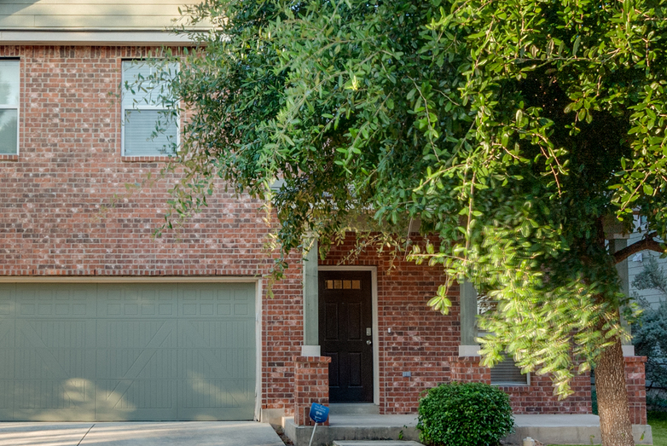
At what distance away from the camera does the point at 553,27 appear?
4.37 meters

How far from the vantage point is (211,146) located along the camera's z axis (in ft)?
21.4

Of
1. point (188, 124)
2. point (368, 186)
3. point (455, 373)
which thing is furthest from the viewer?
point (455, 373)

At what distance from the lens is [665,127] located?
174 inches

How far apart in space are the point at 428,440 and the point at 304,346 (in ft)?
6.73

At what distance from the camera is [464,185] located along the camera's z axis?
3.93m

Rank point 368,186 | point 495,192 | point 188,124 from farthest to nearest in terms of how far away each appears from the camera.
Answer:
point 188,124, point 368,186, point 495,192

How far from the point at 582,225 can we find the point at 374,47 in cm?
174

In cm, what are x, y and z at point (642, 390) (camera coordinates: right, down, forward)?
(410, 229, 1085)

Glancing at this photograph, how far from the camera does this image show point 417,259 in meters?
4.42

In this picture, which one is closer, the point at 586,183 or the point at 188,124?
the point at 586,183

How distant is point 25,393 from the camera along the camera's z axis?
10526 millimetres

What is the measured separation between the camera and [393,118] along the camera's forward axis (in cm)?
432

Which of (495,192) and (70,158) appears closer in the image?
(495,192)

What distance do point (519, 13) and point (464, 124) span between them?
62 centimetres

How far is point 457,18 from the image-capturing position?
4165mm

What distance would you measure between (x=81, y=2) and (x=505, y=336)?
31.4 feet

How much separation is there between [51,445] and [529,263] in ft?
22.6

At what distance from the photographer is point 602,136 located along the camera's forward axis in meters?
5.51

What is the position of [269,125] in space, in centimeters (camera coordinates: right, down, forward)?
(-39, -57, 455)

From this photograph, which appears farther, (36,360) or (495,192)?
(36,360)

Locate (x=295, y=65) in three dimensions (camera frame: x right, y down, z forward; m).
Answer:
(-0.23, -0.86, 4.31)

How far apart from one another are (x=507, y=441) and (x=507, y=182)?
6769 mm
